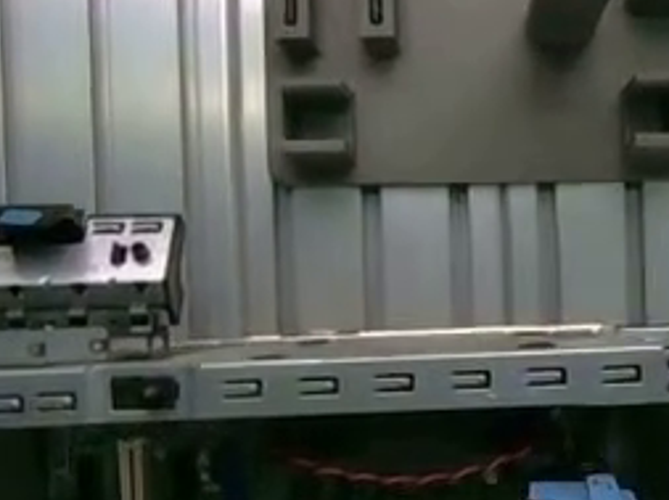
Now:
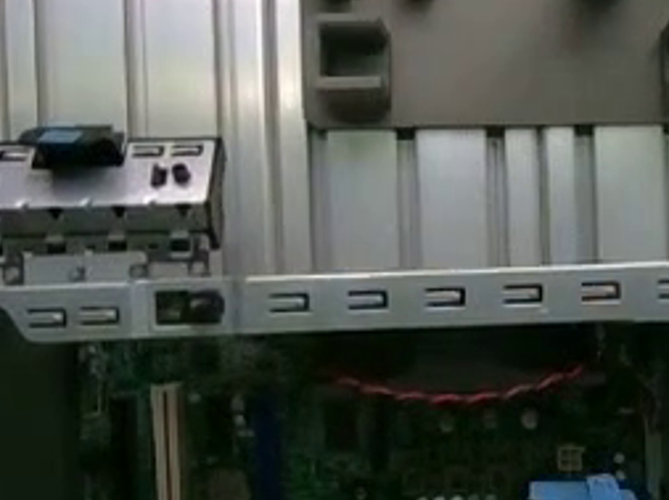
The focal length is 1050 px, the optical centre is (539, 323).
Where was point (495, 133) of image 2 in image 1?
[458, 189]
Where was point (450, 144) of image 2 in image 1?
[414, 199]
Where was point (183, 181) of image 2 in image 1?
[142, 259]
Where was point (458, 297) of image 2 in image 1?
[408, 383]
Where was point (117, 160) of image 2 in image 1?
[78, 237]
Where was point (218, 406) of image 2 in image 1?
[184, 461]
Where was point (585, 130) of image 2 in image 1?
[547, 187]
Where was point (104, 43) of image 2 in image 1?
[71, 101]
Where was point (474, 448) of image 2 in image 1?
out of view
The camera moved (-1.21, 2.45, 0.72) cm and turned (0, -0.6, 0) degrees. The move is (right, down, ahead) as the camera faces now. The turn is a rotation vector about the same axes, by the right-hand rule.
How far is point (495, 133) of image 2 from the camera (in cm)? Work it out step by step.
Same point in image 1: (458, 189)
Lens distortion: small
With the camera's turn undone = (458, 189) rotated by (0, 0.6, 0) degrees = (469, 189)
Shift in y = 189 − 133 = 56 px
Pixels from centre = 189 − 323 = -134 px
Depth = (focal length × move down − pixels from centre × move ahead) ÷ shift = (1050 × 2.45 − (-134) × 0.72) ÷ 56 = (2572.5 − (-96.48)) ÷ 56 = 2668.98 ÷ 56 = 47.7 cm
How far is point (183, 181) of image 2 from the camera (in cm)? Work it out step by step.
Same point in image 1: (142, 259)
Lens distortion: small
With the camera's turn undone = (142, 259) rotated by (0, 0.6, 0) degrees = (155, 259)
Shift in y = 259 − 181 = 78 px
Pixels from centre = 259 − 323 = -64 px
Depth = (focal length × move down − pixels from centre × move ahead) ÷ shift = (1050 × 2.45 − (-64) × 0.72) ÷ 78 = (2572.5 − (-46.08)) ÷ 78 = 2618.58 ÷ 78 = 33.6 cm
